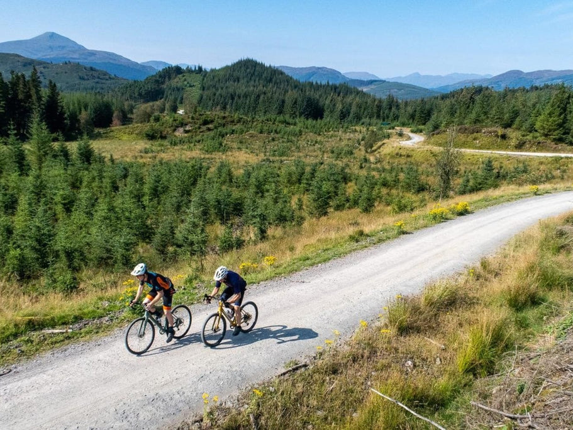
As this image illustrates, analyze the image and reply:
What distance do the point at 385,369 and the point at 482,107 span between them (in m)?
77.6

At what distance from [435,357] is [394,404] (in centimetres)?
216

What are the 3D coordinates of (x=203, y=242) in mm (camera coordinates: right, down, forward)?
(-4085, 1367, 16329)

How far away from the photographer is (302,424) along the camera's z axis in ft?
17.9

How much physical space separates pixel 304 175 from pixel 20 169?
2916 centimetres

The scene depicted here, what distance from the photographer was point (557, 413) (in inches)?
168

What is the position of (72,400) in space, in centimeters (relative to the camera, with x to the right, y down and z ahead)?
(-382, 332, 599)

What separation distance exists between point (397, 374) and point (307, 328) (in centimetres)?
263

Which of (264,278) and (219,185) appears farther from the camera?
(219,185)

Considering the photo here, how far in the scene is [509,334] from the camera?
286 inches

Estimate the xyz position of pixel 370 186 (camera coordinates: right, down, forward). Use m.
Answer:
(7.75, -2.67, 30.06)

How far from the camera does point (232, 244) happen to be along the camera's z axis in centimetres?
1708

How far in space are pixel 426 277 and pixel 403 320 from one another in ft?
12.7

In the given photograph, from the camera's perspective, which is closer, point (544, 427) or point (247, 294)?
point (544, 427)

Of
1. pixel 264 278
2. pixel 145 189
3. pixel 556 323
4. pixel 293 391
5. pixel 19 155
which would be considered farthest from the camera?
pixel 19 155

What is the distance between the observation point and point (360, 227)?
60.3 ft

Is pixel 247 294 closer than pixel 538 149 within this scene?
Yes

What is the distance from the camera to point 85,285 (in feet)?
41.6

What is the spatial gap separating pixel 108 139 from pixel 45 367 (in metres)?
85.2

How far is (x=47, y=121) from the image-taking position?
76.4m

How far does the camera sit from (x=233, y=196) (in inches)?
950

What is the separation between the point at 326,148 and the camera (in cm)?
7187

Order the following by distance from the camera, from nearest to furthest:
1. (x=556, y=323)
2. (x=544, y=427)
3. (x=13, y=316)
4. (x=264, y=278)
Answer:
(x=544, y=427), (x=556, y=323), (x=13, y=316), (x=264, y=278)
